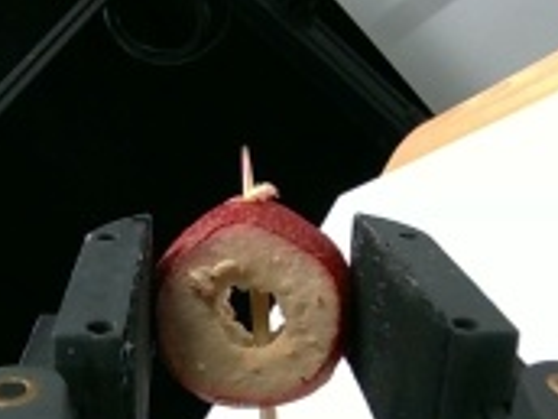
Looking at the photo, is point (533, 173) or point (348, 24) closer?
point (533, 173)

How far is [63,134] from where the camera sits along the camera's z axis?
1.394m

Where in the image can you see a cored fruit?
(254, 310)

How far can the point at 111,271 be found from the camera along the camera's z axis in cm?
8.8

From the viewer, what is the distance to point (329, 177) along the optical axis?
1.689m

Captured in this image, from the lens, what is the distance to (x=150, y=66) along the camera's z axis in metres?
1.516

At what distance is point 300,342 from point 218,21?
1554 mm

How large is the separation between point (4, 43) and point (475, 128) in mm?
1122

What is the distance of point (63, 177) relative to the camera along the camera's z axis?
1.380 m

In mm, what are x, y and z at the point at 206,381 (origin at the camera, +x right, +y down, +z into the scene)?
(-10, 24, 98)

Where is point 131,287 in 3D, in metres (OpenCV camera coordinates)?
(-0.018, 0.010, 0.084)

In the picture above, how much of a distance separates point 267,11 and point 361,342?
4.843 feet

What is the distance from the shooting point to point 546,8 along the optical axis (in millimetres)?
1654

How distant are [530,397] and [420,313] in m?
0.016

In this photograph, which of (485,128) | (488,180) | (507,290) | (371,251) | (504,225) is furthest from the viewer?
(485,128)

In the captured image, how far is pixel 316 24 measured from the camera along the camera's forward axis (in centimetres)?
157.6

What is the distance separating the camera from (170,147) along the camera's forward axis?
1508mm

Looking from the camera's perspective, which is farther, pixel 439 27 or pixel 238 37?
pixel 439 27
